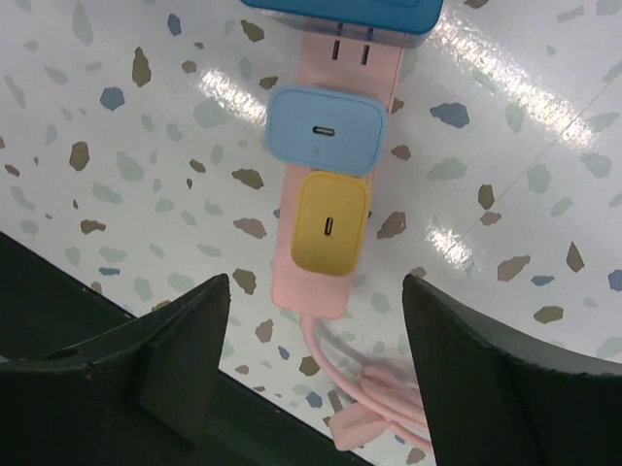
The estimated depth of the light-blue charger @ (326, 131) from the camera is 14 cm.
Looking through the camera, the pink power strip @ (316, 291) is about 21 cm away.
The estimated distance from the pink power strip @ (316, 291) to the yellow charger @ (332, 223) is 7 cm.
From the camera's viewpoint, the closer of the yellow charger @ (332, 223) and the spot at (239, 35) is the yellow charger @ (332, 223).
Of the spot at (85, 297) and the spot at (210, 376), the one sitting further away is the spot at (85, 297).
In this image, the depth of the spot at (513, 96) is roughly 18 cm.
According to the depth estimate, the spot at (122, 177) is 23 cm from the camera.
